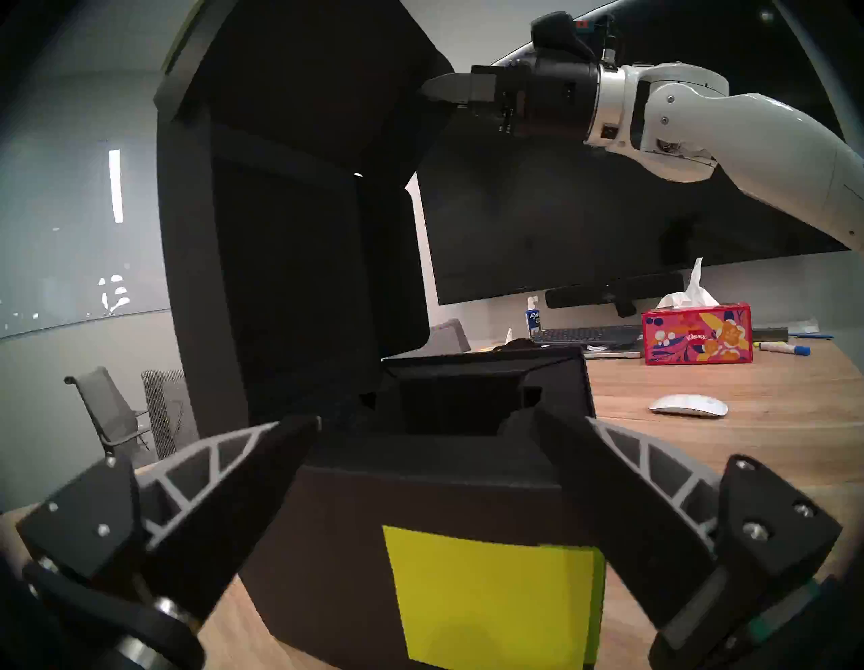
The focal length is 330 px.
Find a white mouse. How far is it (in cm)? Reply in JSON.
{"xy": [682, 403], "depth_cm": 44.1}
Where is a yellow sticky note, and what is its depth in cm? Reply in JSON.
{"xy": [481, 606], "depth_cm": 10.8}
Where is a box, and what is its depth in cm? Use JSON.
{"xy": [685, 336], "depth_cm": 65.7}
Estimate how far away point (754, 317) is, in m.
0.879
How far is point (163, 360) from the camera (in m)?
1.906
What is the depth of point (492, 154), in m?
1.286
